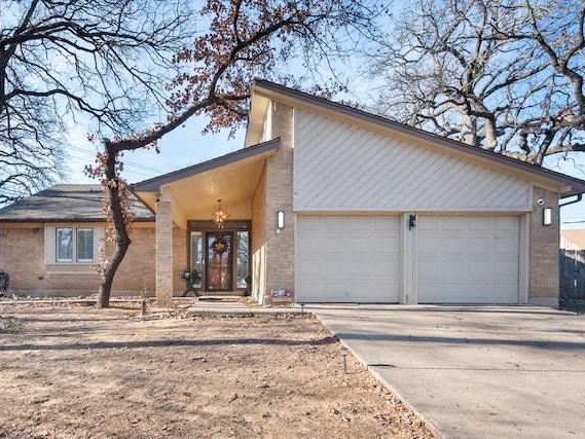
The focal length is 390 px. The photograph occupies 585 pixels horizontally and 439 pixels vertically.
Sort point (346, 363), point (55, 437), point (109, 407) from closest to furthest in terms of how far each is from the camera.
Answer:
point (55, 437), point (109, 407), point (346, 363)

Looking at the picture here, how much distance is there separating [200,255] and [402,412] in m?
11.5

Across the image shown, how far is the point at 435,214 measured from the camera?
9.72 m

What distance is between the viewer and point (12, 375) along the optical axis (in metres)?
4.36

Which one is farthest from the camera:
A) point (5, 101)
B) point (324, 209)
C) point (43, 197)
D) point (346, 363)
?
point (43, 197)

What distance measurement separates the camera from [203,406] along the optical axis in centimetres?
354

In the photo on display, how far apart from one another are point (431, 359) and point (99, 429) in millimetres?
3723

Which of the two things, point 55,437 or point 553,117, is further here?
point 553,117

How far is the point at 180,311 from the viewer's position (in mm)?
8614

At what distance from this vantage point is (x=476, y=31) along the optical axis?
49.7 feet

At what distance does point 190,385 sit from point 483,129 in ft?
63.7

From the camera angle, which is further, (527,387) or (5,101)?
(5,101)

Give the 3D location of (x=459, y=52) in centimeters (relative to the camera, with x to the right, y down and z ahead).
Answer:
(697, -698, 1656)

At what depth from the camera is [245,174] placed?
417 inches

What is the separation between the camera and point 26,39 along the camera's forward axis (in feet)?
35.9

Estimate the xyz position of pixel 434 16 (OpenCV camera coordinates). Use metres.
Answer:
(5.69, -8.15, 15.88)

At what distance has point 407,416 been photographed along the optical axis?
130 inches

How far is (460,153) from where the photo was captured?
949cm

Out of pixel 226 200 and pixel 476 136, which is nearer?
pixel 226 200

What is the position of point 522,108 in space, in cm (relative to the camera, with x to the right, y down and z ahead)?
(964, -465, 1661)

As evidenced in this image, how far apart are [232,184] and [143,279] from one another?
5.22 metres

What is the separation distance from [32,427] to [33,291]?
499 inches

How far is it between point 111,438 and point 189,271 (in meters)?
10.9
